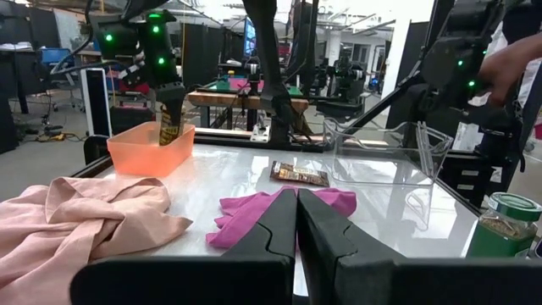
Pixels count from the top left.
- the magenta cloth near (243, 208) depth along approach from the gripper tips: 24.3 cm
- sideways and up-down gripper shift to the magenta cloth near (243, 208): 5.3 cm left; 14.8 cm down
